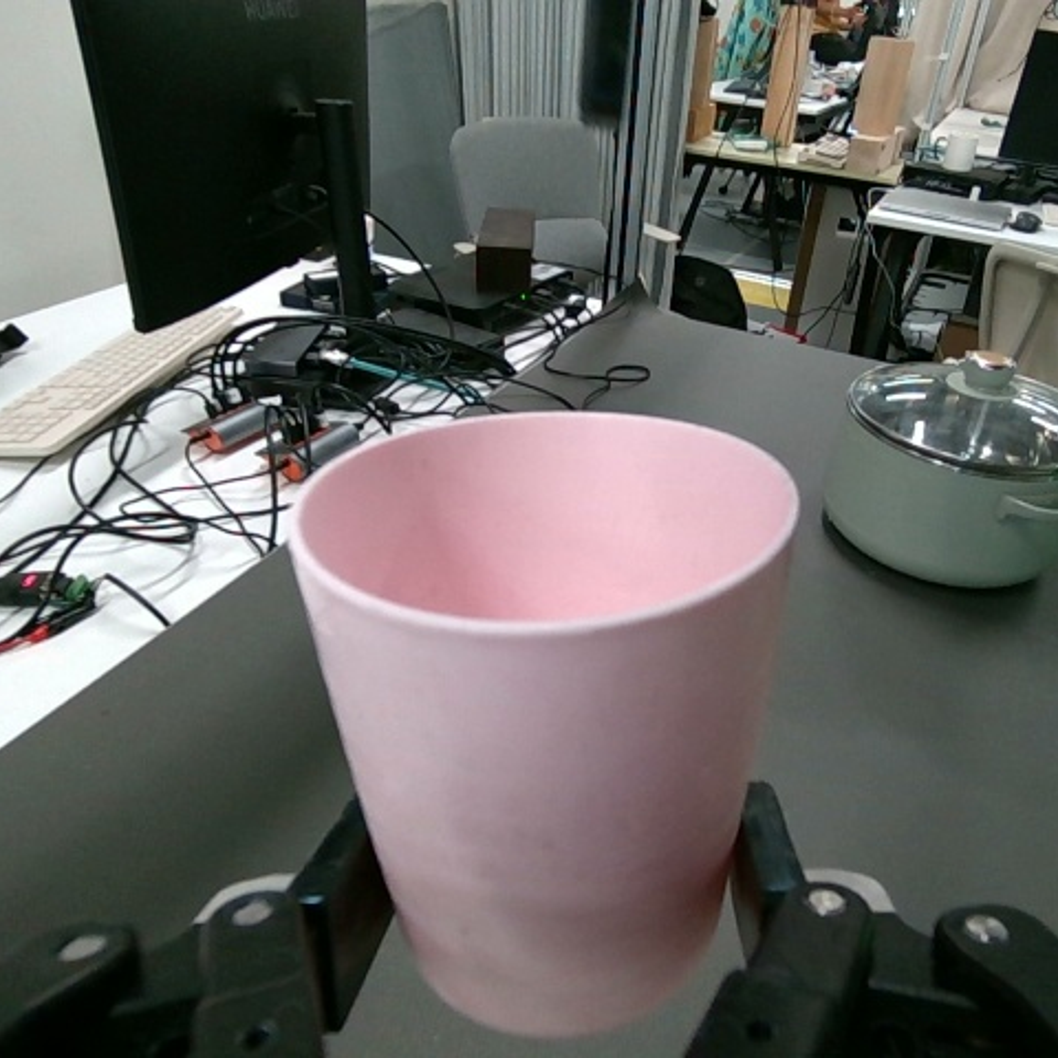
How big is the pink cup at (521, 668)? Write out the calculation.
Actual size ~ 10.0 cm
Edges: (467, 1016), (562, 412)
Size in pixels = sqrt((562 - 467)**2 + (1016 - 412)**2) = 611 px
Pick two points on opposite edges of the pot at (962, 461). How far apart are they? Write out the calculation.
Actual size ~ 21.6 cm
Edges: (923, 579), (998, 355)
Size in pixels = sqrt((998 - 923)**2 + (579 - 355)**2) = 236 px
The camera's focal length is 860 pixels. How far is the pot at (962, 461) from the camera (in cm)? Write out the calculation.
Depth = focal length * actual size / size in pixels = 860 * 21.6 / 236 = 78.7 cm
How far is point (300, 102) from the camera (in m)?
0.964
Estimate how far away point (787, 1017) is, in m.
0.085
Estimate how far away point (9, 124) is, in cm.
207.5
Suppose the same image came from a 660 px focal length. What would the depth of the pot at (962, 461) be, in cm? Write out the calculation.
Depth = focal length * actual size / size in pixels = 660 * 21.6 / 236 = 60.4 cm
